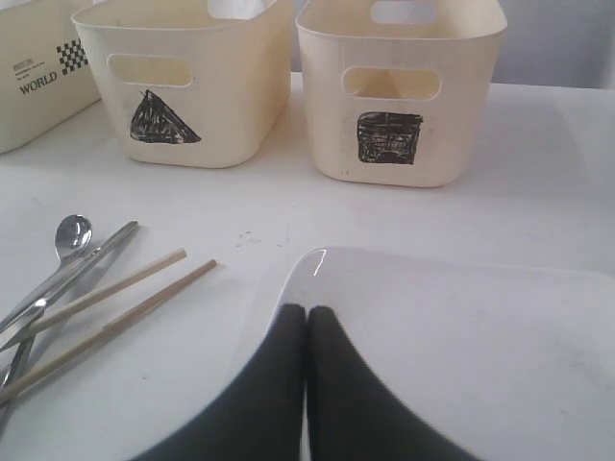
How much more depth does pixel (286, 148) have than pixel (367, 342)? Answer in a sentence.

It's 0.234 metres farther away.

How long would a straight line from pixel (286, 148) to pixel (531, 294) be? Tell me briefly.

Roughly 0.309 metres in a straight line.

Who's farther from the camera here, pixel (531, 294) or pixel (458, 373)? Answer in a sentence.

The more distant is pixel (531, 294).

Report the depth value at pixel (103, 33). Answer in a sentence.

The depth is 0.428 metres.

